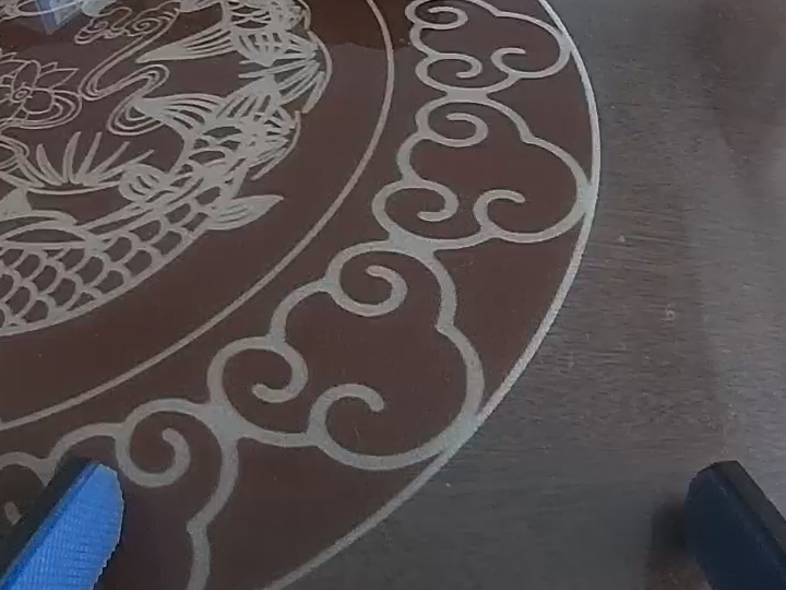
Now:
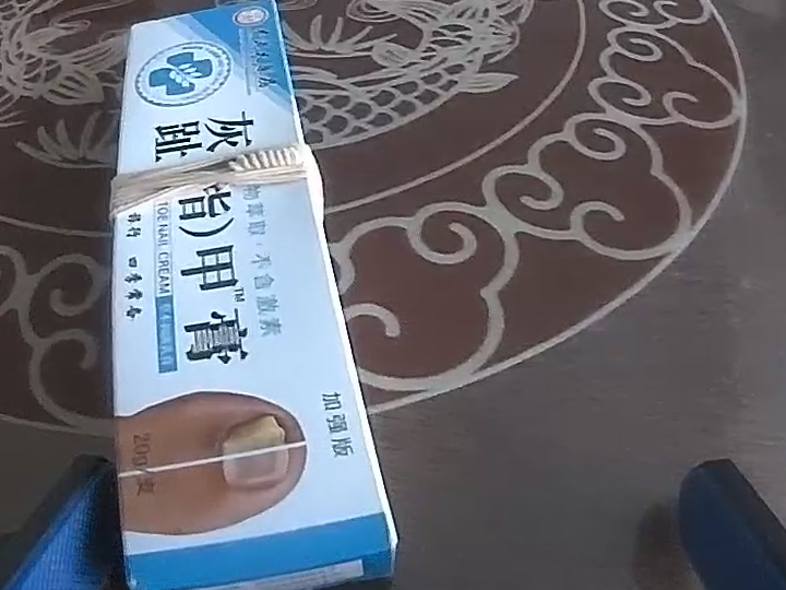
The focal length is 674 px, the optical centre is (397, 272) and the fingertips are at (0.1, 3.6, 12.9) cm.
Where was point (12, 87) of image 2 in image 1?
out of view
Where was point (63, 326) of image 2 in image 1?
out of view
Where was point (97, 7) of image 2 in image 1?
out of view
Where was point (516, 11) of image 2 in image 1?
[305, 95]
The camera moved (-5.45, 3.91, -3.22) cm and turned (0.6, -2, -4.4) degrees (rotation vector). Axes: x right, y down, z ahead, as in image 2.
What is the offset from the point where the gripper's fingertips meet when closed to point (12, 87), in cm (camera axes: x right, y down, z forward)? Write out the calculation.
Same point in image 1: out of view, so can't triangulate
Estimated depth ≈ 18.8 cm
Right of the camera ≈ -12.5 cm
Down from the camera ≈ -6.0 cm
Offset = (right, down, depth) - fingertips = (-12.5, -6.0, 18.8) - (0.1, 3.6, 12.9) = (-12.6, -9.6, 5.9) cm
Between the fingers? no
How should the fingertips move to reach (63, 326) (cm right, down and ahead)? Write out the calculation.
Same point in image 1: out of view, so can't triangulate
Estimated depth ≈ 13.5 cm
Right of the camera ≈ -7.3 cm
Down from the camera ≈ 1.2 cm
Offset = (right, down, depth) - fingertips = (-7.3, 1.2, 13.5) - (0.1, 3.6, 12.9) = (-7.4, -2.4, 0.6) cm
Between the fingers? no
